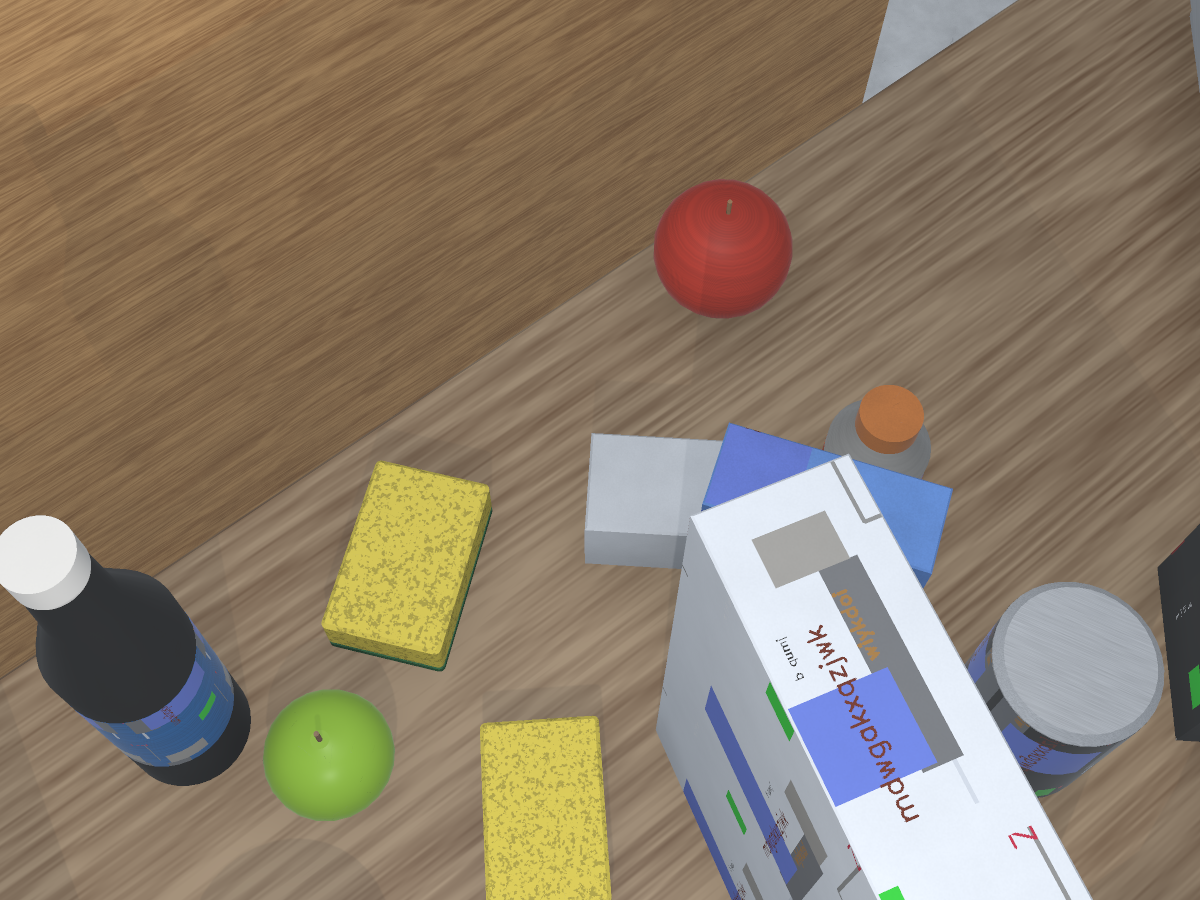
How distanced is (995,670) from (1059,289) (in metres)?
0.294

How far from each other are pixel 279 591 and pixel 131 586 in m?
0.180

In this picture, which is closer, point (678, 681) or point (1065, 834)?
point (678, 681)

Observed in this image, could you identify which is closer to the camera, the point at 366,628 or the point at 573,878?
the point at 573,878

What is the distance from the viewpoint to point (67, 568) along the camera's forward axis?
0.528m

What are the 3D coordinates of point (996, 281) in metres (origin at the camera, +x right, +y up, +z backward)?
(0.227, 0.096, -0.853)

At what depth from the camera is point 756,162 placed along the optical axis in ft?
5.483

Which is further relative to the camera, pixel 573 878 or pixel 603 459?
pixel 603 459

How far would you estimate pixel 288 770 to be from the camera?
0.678 meters

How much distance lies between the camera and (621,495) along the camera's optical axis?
74.2 cm

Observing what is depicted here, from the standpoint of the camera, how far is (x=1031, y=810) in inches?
17.79

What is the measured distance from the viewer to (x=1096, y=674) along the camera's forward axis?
0.640 metres

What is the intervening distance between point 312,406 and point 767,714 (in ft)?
3.305

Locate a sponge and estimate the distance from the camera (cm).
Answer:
[408, 566], 74.2 cm

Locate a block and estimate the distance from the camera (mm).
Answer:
[644, 497], 742 mm

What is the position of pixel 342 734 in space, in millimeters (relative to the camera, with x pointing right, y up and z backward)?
(-118, -130, -681)

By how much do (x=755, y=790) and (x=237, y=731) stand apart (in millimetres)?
282

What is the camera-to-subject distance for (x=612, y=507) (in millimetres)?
739

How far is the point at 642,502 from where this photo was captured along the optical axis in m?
0.740
